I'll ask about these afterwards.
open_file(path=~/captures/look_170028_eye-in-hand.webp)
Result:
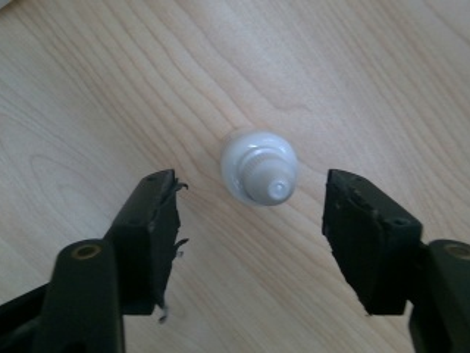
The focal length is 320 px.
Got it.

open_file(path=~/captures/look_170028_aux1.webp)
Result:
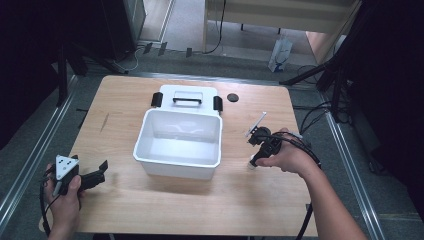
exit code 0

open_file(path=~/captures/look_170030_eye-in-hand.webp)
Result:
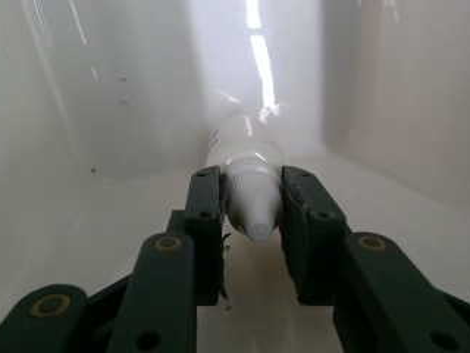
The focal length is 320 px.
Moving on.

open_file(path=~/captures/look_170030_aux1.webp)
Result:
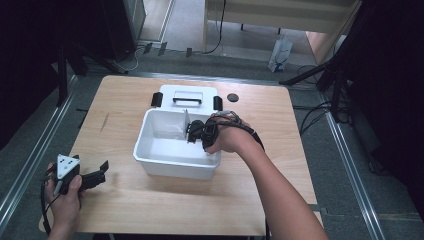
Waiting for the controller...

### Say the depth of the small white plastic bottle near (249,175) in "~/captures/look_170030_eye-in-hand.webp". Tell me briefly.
0.107 m or so.

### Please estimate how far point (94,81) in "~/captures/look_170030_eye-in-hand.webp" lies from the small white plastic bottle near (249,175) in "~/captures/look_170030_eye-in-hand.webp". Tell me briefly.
roughly 0.096 m

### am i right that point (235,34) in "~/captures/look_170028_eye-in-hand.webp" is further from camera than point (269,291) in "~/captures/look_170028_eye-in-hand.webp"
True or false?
false

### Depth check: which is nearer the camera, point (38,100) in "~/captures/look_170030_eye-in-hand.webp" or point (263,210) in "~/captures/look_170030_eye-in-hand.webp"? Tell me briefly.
Point (263,210) in "~/captures/look_170030_eye-in-hand.webp" sits closer.

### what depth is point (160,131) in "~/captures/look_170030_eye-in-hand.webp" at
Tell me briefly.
That's 0.166 m.

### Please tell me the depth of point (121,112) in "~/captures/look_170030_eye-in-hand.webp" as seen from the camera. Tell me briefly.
Its depth is about 0.158 m.

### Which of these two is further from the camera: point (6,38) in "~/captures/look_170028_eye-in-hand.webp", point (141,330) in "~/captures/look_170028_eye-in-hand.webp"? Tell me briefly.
Point (141,330) in "~/captures/look_170028_eye-in-hand.webp", it's more distant.

